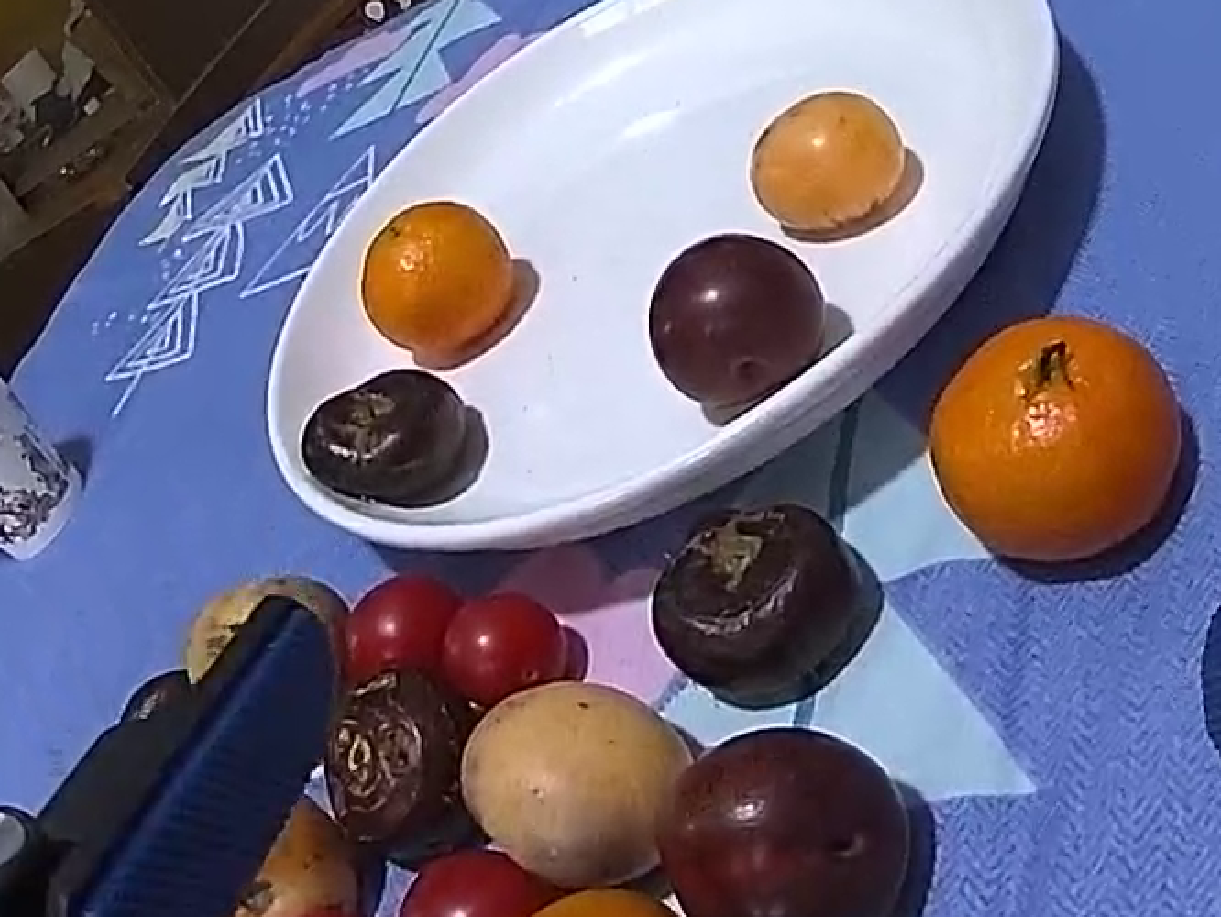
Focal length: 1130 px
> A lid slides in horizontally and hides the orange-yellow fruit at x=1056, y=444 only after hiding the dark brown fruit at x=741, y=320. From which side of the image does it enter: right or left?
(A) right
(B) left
(B)
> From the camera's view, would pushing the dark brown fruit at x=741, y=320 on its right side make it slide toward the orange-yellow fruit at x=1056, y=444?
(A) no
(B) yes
(A)
